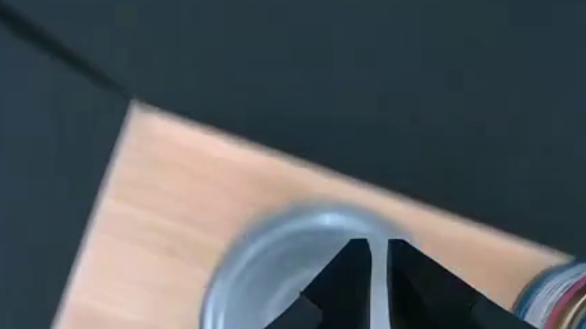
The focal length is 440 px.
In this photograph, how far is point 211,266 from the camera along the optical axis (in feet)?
0.681

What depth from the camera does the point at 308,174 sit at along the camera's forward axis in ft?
0.701

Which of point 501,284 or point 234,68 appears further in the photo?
point 234,68

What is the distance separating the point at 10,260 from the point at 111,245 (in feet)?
0.267

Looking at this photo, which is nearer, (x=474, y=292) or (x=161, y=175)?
(x=474, y=292)

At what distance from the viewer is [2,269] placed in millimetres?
247

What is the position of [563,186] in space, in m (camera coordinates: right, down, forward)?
(0.177, 0.014, 0.272)

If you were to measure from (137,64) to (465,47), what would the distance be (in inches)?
7.65

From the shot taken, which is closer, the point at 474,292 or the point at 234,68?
the point at 474,292

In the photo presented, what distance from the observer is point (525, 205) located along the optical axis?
26.9 cm

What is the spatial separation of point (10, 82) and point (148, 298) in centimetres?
14.2

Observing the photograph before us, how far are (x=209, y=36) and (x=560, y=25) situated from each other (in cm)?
22.2

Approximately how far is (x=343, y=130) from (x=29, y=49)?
17.5 cm

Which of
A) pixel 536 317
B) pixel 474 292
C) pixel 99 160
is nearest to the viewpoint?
pixel 474 292

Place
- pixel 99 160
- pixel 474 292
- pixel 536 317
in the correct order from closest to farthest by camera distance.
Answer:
pixel 474 292 → pixel 536 317 → pixel 99 160

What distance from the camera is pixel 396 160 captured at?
10.45 inches

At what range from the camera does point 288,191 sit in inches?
8.35

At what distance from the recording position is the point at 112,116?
0.836 feet

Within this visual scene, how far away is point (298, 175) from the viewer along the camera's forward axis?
0.213m

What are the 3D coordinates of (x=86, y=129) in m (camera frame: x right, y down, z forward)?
(-0.111, -0.019, 0.253)

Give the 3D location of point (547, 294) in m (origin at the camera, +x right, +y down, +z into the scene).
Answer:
(0.124, 0.063, 0.202)

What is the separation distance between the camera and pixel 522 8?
0.902 ft

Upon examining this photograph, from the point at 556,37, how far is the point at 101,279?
29.9 cm
